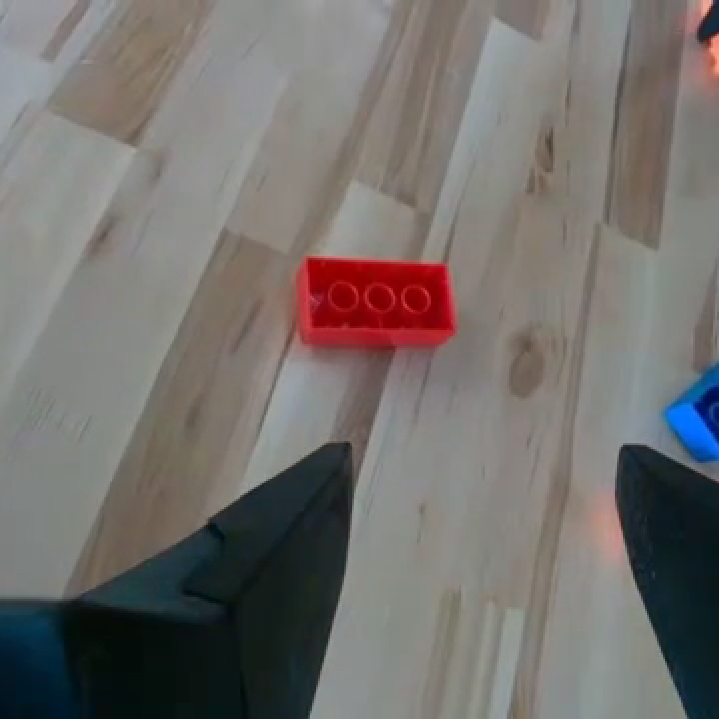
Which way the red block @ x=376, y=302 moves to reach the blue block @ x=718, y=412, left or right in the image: right.
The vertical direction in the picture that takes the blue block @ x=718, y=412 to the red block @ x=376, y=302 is up.
